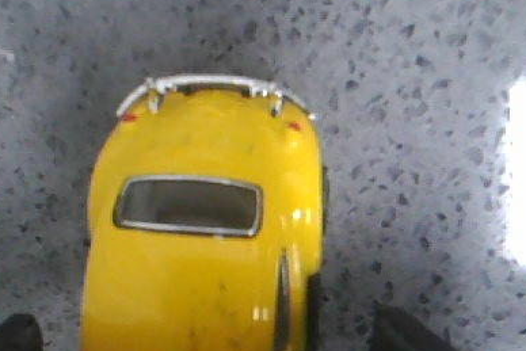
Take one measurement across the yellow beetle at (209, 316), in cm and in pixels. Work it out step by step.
Real size ~ 3.8 cm
Edge pixels: (83, 310), (315, 322)
Size in pixels = sqrt((315 - 83)**2 + (322 - 310)**2) = 232 px
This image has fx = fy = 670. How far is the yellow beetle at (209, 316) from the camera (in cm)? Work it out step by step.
Distance from the camera = focal length * real size / size in pixels = 670 * 3.8 / 232 = 11.0 cm
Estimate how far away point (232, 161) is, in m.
0.107
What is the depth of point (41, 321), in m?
0.150
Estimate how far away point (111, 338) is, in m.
0.102
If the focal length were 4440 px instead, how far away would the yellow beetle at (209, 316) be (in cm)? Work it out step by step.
Distance from the camera = focal length * real size / size in pixels = 4440 * 3.8 / 232 = 72.7 cm
